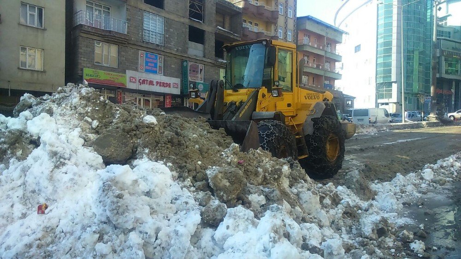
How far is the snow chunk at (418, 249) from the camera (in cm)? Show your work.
Endpoints: (420, 240), (420, 257)
True size ~ 20.4 cm
Size in pixels = 257 - 240 = 17 px
Focal length ~ 350 px
Distance from the camera = focal length * true size / size in pixels = 350 * 20.4 / 17 = 420.0 cm
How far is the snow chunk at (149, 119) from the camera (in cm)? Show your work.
Endpoints: (142, 118), (156, 120)
True size ~ 19.3 cm
Size in pixels = sqrt((156 - 142)**2 + (120 - 118)**2) = 14 px
Distance from the camera = focal length * true size / size in pixels = 350 * 19.3 / 14 = 482.5 cm
